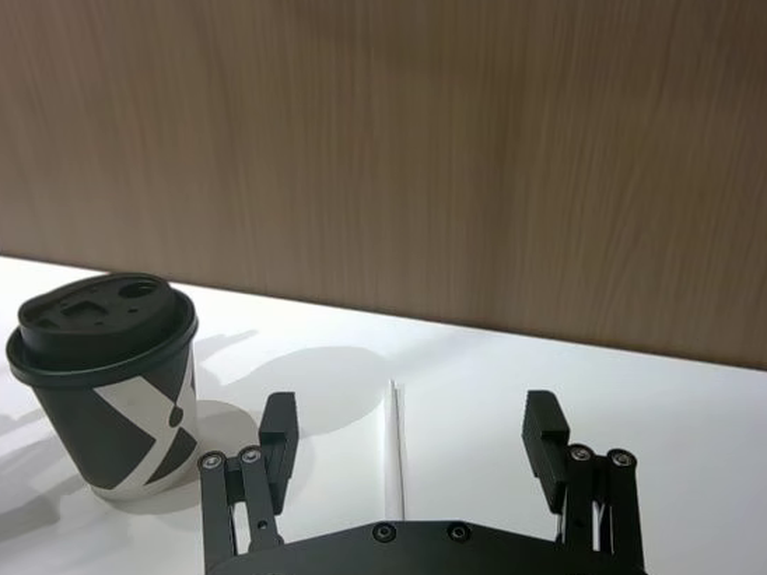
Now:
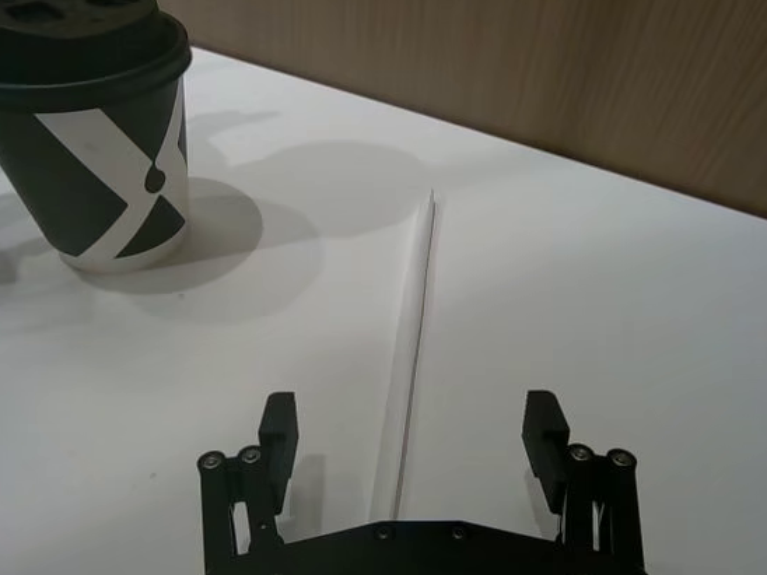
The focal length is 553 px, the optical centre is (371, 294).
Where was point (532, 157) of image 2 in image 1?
[467, 335]
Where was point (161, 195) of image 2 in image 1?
[180, 426]
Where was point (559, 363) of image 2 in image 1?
[520, 509]
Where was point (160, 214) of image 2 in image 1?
[179, 442]
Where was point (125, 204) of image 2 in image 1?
[154, 440]
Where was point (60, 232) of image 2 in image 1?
[99, 474]
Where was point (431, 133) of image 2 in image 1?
[383, 328]
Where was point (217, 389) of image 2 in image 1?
out of view
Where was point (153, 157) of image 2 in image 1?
[175, 400]
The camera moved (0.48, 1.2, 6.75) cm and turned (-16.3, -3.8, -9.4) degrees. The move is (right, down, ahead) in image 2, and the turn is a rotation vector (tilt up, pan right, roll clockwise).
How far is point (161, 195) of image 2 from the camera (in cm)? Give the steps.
In image 1: (180, 426)
Lens distortion: small
Corrected for the turn = (180, 426) rotated by (16.3, 3.8, 9.4) degrees = (218, 237)
Disparity in x = 218 − 161 = 57 px
Pixels from centre = 218 − 371 = -153 px
Depth = (focal length × move right − pixels from centre × move ahead) / disparity = (553 × 0.48 − (-153) × 6.75) / 57 = (265.44 − (-1032.75)) / 57 = 1298.19 / 57 = 22.8 cm
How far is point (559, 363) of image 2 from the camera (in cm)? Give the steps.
In image 1: (520, 509)
Lens distortion: small
Corrected for the turn = (520, 509) rotated by (16.3, 3.8, 9.4) degrees = (525, 367)
Disparity in x = 525 − 559 = -34 px
Pixels from centre = 525 − 371 = 154 px
Depth = (focal length × move right − pixels from centre × move ahead) / disparity = (553 × 0.48 − 154 × 6.75) / (-34) = (265.44 − 1039.5) / (-34) = -774.06 / (-34) = 22.8 cm
